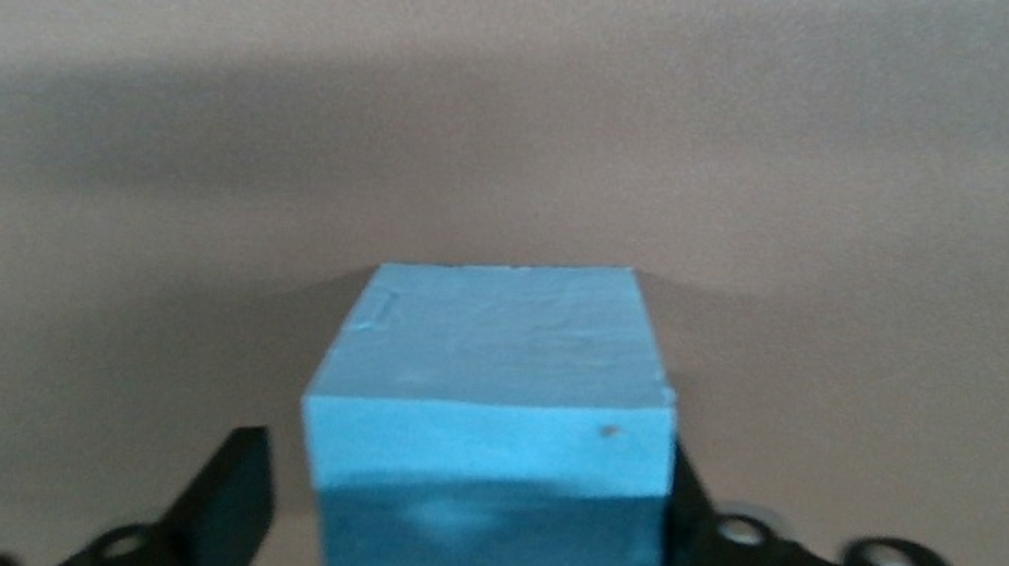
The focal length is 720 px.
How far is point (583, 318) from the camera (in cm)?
14.2
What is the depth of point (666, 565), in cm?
12.1
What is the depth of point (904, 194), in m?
0.155
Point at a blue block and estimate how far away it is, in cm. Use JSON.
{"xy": [487, 408], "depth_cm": 11.3}
